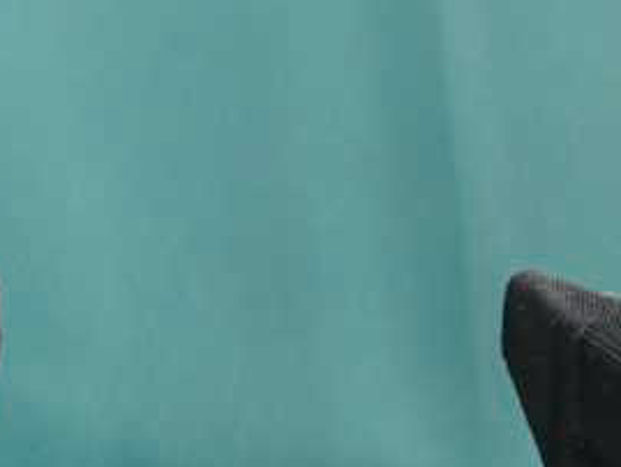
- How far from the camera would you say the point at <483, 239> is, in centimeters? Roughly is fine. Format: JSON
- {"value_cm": 35}
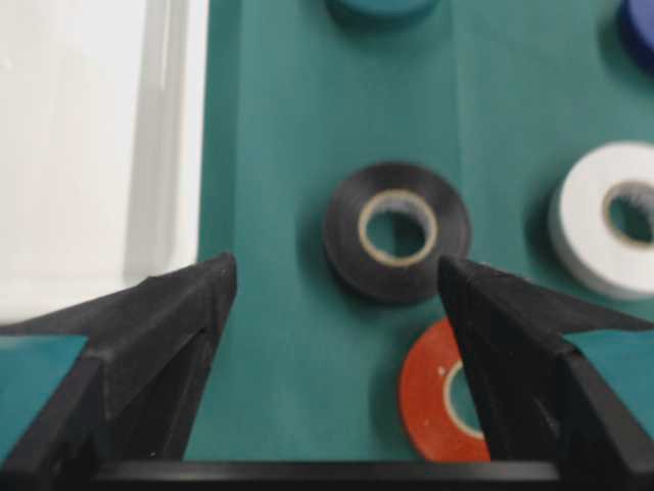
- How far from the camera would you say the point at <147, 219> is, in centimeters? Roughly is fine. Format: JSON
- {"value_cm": 32}
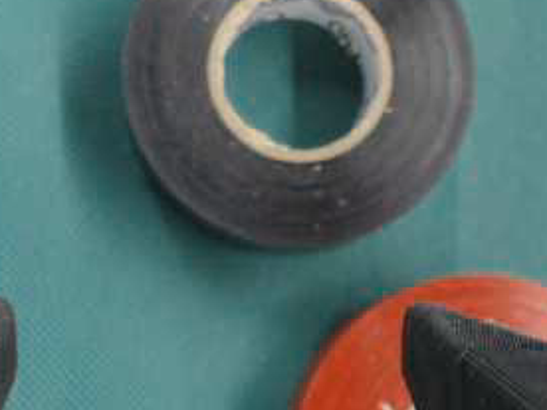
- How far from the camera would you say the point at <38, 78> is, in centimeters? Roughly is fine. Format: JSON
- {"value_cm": 26}
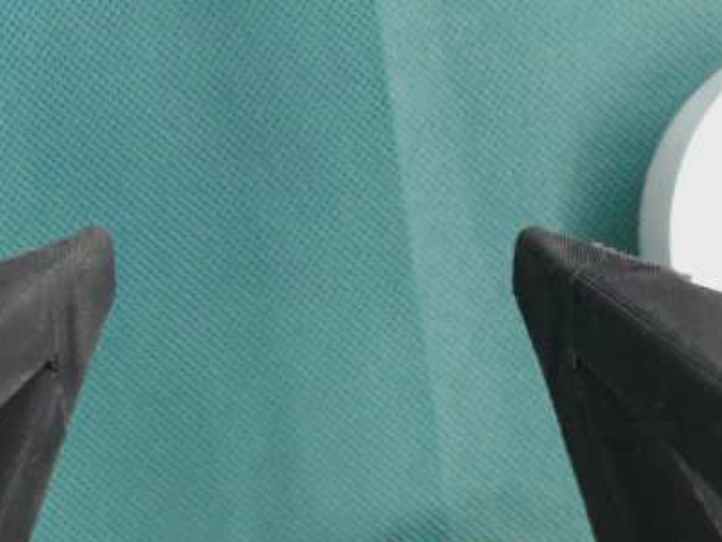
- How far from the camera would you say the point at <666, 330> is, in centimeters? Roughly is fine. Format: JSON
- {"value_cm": 12}
